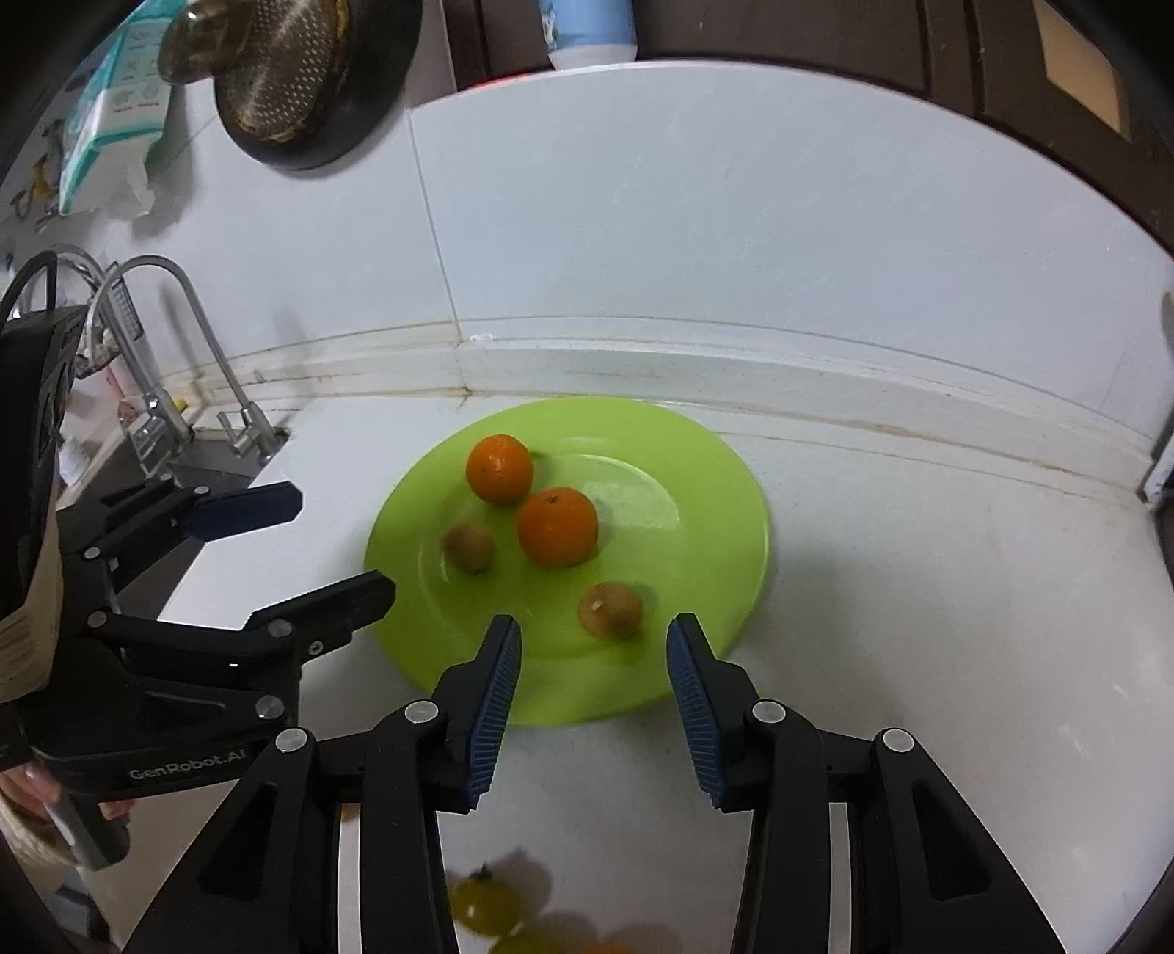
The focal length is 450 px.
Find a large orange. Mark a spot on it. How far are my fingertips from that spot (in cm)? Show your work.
Where the fingertips would meet: at (597, 629), depth: about 12.9 cm
Large orange: at (556, 521), depth: about 21.2 cm
Forward = object depth - fingertip depth = 21.2 - 12.9 = 8.3 cm
Right of the fingertips: about -1.9 cm
Down from the fingertips: about -2.9 cm
Distance = sqrt(forward^2 + right^2 + down^2) = sqrt(8.3^2 + (-1.9)^2 + (-2.9)^2) = 9.0 cm
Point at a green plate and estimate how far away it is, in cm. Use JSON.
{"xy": [679, 501], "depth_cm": 24.7}
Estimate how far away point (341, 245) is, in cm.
29.3
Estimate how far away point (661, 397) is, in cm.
32.5
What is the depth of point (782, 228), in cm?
22.3
